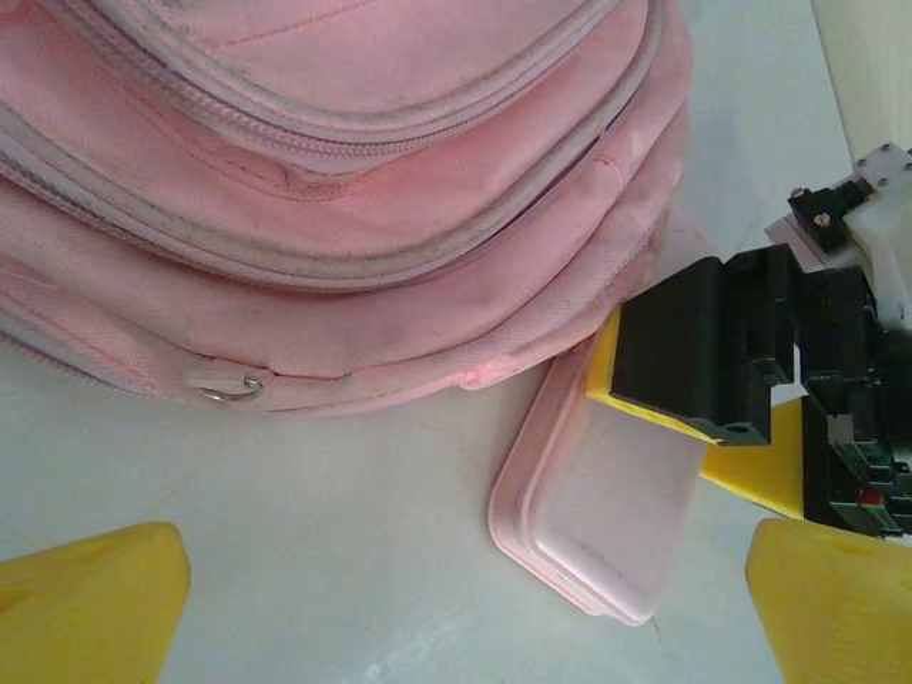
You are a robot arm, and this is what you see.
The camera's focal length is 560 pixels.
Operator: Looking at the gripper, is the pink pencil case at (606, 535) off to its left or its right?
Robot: Right.
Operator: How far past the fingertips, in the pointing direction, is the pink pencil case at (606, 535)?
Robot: About 0.105 meters.
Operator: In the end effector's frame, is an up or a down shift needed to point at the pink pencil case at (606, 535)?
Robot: Down.
